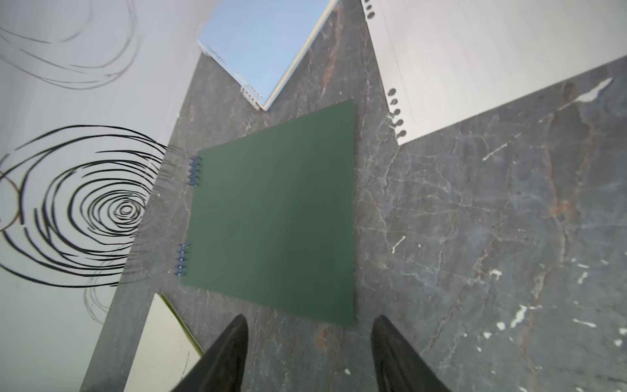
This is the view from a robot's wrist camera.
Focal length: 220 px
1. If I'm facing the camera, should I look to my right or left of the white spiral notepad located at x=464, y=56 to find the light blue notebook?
Right
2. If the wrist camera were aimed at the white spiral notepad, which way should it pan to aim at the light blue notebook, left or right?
Left
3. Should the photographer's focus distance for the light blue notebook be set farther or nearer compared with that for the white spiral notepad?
Farther
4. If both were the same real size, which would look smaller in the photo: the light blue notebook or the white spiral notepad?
The light blue notebook
